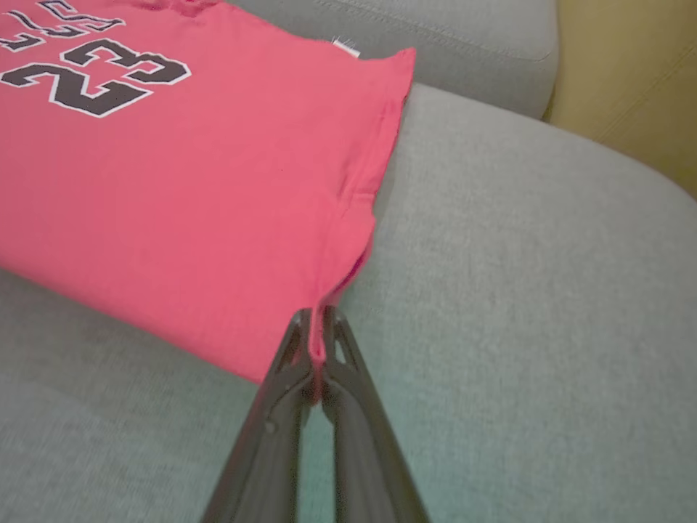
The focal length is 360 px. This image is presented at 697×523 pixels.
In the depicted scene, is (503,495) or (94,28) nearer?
(503,495)

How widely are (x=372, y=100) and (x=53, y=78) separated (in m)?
0.191

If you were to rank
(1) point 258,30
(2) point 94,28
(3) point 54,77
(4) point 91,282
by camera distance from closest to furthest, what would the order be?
1. (4) point 91,282
2. (3) point 54,77
3. (2) point 94,28
4. (1) point 258,30

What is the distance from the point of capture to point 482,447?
6.14 inches

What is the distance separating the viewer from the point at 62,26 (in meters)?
0.234

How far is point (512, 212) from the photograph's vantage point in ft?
0.773

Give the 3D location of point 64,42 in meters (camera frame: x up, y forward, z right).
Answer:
(0.143, 0.219, -0.183)

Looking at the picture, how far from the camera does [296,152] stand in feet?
0.644

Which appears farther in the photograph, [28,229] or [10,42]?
[10,42]

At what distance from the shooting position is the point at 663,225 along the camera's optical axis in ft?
0.919

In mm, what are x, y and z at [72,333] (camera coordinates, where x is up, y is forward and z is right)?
(-29, 136, -115)

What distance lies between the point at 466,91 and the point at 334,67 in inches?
9.16

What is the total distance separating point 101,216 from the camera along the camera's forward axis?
0.147 m

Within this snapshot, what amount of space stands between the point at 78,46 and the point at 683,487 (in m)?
0.423

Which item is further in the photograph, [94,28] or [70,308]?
[94,28]

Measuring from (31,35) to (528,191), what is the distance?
13.48 inches

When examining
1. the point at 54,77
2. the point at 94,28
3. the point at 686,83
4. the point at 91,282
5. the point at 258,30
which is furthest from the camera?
the point at 686,83

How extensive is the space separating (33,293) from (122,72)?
0.146m

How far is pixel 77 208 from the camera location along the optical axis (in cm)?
14.6

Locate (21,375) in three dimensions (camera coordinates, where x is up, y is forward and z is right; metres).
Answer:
(-0.045, 0.124, -0.130)

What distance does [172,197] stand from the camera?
0.529ft

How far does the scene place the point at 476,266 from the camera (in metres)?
0.204

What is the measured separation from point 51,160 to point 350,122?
159 mm
